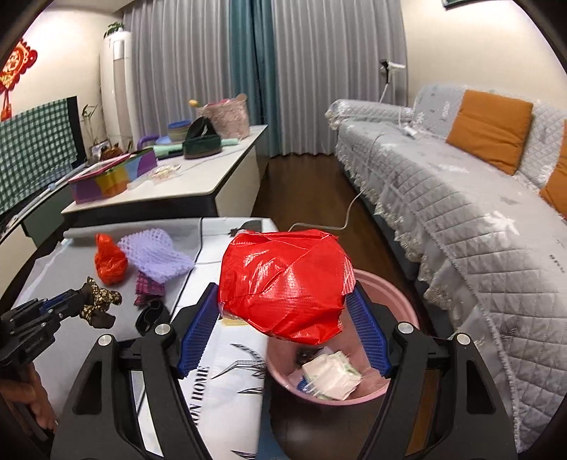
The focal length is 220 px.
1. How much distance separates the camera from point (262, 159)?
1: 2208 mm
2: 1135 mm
2: 1135 mm
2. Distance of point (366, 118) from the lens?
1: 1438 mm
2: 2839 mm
1: 1438 mm
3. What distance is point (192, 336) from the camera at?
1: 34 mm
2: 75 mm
2: 75 mm
